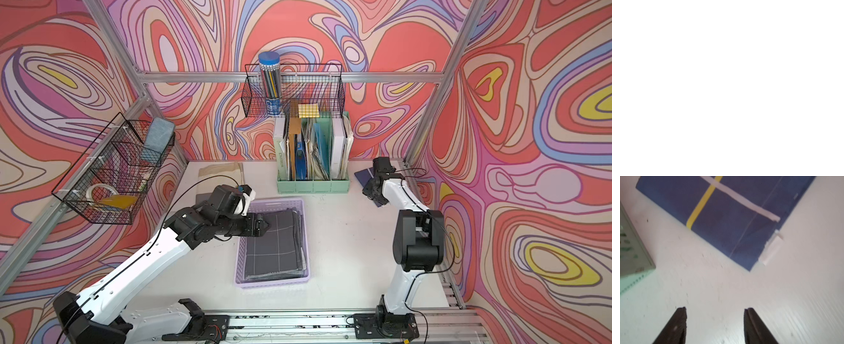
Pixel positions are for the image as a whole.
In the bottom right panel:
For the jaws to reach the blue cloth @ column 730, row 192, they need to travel 1.5 centimeters right, 7.2 centimeters up and 13.1 centimeters forward.
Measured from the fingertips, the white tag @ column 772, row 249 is 12.3 centimeters away.
